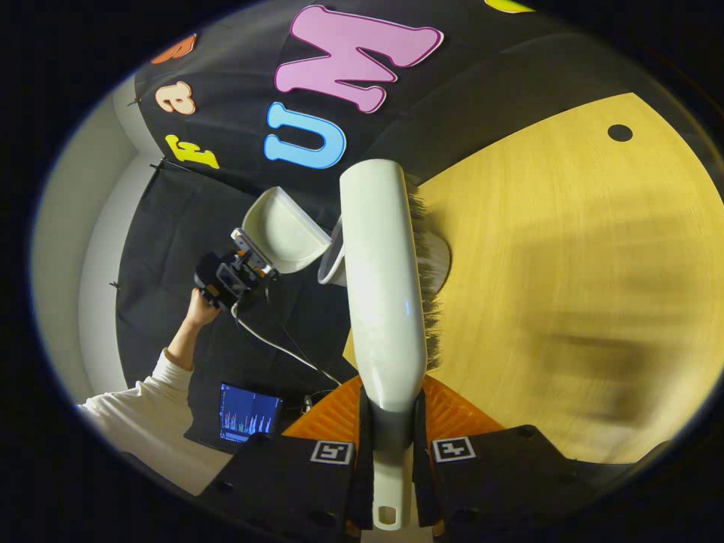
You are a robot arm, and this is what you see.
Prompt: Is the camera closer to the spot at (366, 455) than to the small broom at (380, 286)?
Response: yes

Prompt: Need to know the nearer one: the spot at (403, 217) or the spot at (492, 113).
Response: the spot at (403, 217)

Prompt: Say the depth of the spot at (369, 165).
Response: around 115 millimeters

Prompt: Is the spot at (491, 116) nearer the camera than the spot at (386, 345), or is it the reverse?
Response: the spot at (386, 345)

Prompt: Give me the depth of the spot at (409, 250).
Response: around 107 millimeters

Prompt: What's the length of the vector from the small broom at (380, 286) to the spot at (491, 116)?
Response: around 677 millimeters

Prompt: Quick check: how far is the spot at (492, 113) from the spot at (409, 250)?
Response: around 652 millimeters

